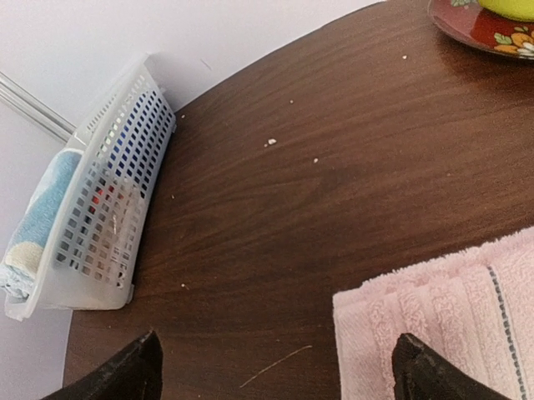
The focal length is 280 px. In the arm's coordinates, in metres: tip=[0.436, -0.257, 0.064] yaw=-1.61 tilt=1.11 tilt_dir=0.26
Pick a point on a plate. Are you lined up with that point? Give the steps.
Plate: at (468, 22)
Where the gripper would land if lowered vertically: (329, 359)
Gap right in the picture ≈ 0.169 m
Gap up in the picture ≈ 0.212 m
Picture right, in the arm's axes = (cos(yaw), sin(yaw)) = (cos(-1.61), sin(-1.61)) = (-0.039, -0.999)
Picture up, in the arm's axes = (-sin(yaw), cos(yaw)) = (0.999, -0.039)
Move = gap right × picture right + gap up × picture up = 0.169 × (-0.039, -0.999) + 0.212 × (0.999, -0.039) = (0.205, -0.177) m
New position = tip + move = (0.436, -0.257) + (0.205, -0.177) = (0.641, -0.434) m
Length of the move = √(0.205² + (-0.177)²) = 0.271 m
Lined up (within 0.02 m)? 0.271 ≥ 0.02, so no
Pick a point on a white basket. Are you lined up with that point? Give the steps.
White basket: at (88, 262)
Where the gripper would land if lowered vertically: (329, 359)
Gap right in the picture ≈ -0.186 m
Gap up in the picture ≈ 0.067 m
Picture right, in the arm's axes = (cos(yaw), sin(yaw)) = (cos(-1.61), sin(-1.61)) = (-0.039, -0.999)
Picture up, in the arm's axes = (-sin(yaw), cos(yaw)) = (0.999, -0.039)
Move = gap right × picture right + gap up × picture up = -0.186 × (-0.039, -0.999) + 0.067 × (0.999, -0.039) = (0.074, 0.183) m
New position = tip + move = (0.436, -0.257) + (0.074, 0.183) = (0.510, -0.074) m
Length of the move = √(0.074² + 0.183²) = 0.197 m
Lined up (within 0.02 m)? 0.197 ≥ 0.02, so no
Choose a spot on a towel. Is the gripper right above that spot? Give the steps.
Towel: at (465, 302)
Where the gripper would land if lowered vertically: (329, 359)
Gap right in the picture ≈ 0.072 m
Gap up in the picture ≈ 0.014 m
Picture right, in the arm's axes = (cos(yaw), sin(yaw)) = (cos(-1.61), sin(-1.61)) = (-0.039, -0.999)
Picture up, in the arm's axes = (-sin(yaw), cos(yaw)) = (0.999, -0.039)
Move = gap right × picture right + gap up × picture up = 0.072 × (-0.039, -0.999) + 0.014 × (0.999, -0.039) = (0.011, -0.072) m
New position = tip + move = (0.436, -0.257) + (0.011, -0.072) = (0.447, -0.329) m
Length of the move = √(0.011² + (-0.072)²) = 0.073 m
Lined up (within 0.02 m)? 0.073 ≥ 0.02, so no
